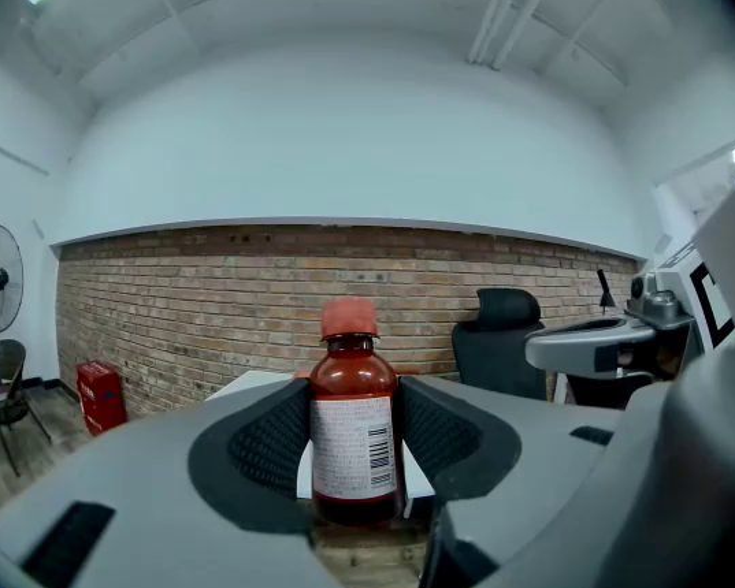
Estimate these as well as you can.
What's the camera's distance to the small bottle? Answer in a sentence.
The distance from the camera to the small bottle is 8.0 centimetres.
What distance is the spot at (294, 220) from the camera at? Answer in a sentence.
In camera coordinates, the spot at (294, 220) has a depth of 78.7 centimetres.
